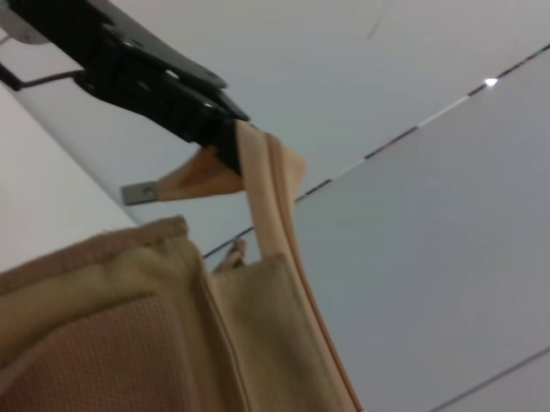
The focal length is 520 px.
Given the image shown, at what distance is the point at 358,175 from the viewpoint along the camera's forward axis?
720 millimetres

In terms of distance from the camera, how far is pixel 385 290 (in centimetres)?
57.4

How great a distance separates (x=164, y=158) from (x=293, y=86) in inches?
7.84

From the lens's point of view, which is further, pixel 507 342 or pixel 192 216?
pixel 192 216

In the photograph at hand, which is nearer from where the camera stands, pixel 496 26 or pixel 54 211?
pixel 54 211

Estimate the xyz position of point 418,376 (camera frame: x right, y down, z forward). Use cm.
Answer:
(13.3, 16.3, 50.3)

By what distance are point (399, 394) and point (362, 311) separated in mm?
98

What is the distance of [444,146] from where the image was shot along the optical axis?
674mm

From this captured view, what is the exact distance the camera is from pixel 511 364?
480 millimetres

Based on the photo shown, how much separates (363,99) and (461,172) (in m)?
0.16

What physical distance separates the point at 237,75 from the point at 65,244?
292 mm

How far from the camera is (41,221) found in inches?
20.39

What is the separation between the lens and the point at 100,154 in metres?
0.69

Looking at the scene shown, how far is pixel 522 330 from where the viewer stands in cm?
48.6

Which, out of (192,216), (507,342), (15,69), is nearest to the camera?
(507,342)

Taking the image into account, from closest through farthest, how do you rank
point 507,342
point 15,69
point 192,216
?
point 507,342 < point 15,69 < point 192,216

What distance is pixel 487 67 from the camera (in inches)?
27.54

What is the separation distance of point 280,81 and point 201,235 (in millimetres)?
258

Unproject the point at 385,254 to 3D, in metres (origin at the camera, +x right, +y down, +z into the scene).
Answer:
(0.122, 0.055, 0.607)

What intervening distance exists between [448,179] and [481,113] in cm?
11.3

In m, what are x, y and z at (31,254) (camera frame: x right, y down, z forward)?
(-0.226, 0.043, 0.477)

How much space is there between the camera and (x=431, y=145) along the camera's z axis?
0.69 m

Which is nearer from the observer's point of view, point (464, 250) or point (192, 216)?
point (464, 250)
